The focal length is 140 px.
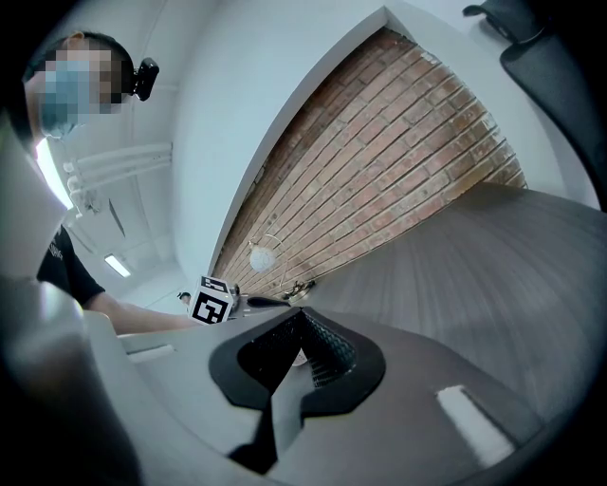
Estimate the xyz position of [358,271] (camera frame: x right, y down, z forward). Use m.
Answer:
(0.205, 0.124, 0.505)

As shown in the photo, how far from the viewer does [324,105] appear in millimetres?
461

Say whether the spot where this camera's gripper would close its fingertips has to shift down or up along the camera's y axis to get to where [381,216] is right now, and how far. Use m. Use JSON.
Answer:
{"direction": "up", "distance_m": 0.139}

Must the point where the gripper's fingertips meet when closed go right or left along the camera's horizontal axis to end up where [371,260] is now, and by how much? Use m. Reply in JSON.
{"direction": "right", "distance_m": 0.262}

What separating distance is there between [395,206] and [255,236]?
2.877 feet

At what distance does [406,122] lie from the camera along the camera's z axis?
34.7 cm

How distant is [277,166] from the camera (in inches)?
27.28

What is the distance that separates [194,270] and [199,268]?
44.3cm

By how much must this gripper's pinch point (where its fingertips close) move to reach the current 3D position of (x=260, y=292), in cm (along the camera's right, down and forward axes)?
(-40.7, 46.5, 118.3)

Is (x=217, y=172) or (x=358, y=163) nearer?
(x=358, y=163)

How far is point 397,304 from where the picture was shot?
23.8 centimetres

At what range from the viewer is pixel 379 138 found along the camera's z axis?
16.48 inches

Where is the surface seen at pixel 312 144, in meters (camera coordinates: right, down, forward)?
(0.038, -0.409, 0.558)

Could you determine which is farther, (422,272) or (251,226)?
(251,226)

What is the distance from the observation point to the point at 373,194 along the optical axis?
0.510 metres

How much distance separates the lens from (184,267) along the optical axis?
272.4cm

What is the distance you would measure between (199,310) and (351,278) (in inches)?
18.36

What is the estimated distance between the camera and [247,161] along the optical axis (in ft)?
2.015

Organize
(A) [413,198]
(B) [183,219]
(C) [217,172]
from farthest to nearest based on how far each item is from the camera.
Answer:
(B) [183,219] > (C) [217,172] > (A) [413,198]

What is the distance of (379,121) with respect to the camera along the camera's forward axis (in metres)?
0.393

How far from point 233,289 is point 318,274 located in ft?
1.982

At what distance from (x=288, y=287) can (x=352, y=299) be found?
27.79 inches

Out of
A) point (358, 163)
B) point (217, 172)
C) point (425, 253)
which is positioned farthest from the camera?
point (217, 172)

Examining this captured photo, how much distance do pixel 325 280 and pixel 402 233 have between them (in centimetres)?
40.3

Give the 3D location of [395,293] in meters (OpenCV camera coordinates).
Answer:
(0.199, 0.120, 0.270)

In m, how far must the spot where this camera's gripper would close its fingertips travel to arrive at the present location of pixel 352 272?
0.485

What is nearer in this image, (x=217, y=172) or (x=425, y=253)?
(x=425, y=253)
